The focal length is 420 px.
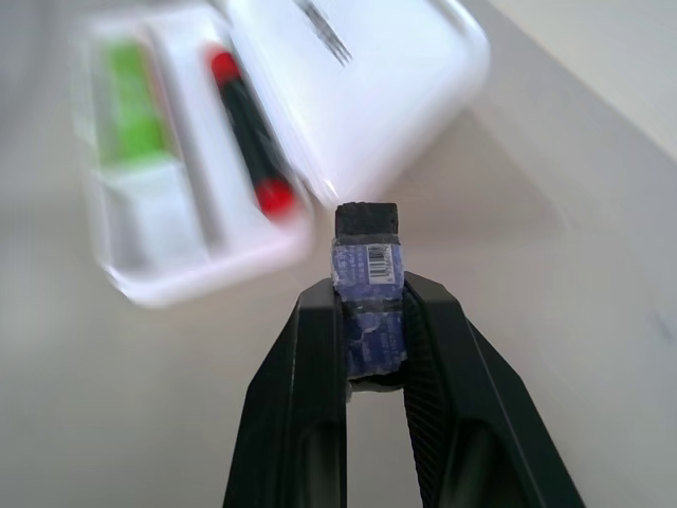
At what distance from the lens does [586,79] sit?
26.5 cm

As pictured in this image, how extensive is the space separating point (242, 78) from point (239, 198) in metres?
0.073

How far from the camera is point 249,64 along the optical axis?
24.0 cm

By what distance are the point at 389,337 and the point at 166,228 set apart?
0.511 feet

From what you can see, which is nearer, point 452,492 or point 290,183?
point 452,492

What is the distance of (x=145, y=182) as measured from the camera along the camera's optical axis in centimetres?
20.9

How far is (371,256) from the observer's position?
0.298 ft

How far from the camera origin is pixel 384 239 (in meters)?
0.094

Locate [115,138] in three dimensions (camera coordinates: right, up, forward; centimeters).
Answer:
(-11.3, 6.0, 21.5)

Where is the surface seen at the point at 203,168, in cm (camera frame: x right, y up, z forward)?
(-6.8, 4.4, 21.9)

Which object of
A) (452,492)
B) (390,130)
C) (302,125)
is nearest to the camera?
(452,492)

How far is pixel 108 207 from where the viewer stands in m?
0.211

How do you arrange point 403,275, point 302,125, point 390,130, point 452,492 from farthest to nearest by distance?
point 302,125 → point 390,130 → point 403,275 → point 452,492

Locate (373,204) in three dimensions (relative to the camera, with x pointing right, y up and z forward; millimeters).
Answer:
(10, 12, 101)

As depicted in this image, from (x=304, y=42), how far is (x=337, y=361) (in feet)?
0.630

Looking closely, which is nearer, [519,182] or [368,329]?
[368,329]

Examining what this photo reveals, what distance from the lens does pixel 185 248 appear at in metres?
0.195

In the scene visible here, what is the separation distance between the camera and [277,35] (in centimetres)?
22.8

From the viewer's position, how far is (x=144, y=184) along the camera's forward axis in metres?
0.209

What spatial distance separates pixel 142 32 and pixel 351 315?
270mm

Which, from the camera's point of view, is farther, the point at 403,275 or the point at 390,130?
the point at 390,130

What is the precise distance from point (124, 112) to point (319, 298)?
19.4cm
